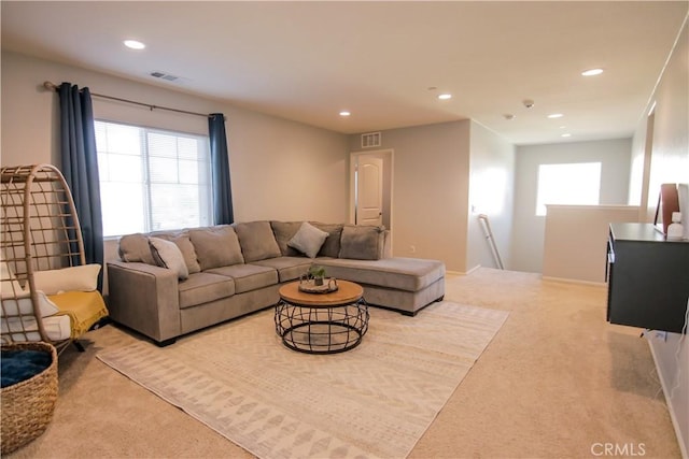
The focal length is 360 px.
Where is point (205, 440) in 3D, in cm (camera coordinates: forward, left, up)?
(186, 72, -109)

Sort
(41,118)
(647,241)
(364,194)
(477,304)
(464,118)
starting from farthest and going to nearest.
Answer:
(364,194), (464,118), (477,304), (41,118), (647,241)

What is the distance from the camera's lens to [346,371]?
2562 mm

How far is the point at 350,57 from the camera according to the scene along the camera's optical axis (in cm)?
312

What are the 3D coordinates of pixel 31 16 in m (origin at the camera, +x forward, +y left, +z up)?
(2.45, 2.13, 1.45)

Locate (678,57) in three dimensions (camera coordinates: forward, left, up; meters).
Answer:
(2.69, -2.50, 1.29)

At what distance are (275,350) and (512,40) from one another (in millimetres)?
3067

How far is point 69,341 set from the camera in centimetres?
247

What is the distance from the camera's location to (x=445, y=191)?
5.87 metres

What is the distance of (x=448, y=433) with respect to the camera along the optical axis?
1.90m

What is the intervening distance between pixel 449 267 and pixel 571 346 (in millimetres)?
2921

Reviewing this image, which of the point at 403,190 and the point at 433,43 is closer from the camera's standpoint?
the point at 433,43

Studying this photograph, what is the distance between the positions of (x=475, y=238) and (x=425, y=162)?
5.00 feet

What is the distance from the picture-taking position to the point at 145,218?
4074 millimetres

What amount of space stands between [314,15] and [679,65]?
266 centimetres

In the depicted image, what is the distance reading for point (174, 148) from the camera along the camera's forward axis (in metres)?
4.31

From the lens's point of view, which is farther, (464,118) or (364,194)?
(364,194)

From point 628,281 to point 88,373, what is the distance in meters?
3.54

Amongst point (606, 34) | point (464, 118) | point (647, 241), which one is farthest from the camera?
point (464, 118)

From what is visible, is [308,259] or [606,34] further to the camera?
[308,259]

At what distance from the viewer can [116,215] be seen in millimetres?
3811

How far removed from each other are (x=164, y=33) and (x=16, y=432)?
265 centimetres

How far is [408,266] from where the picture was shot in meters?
3.96
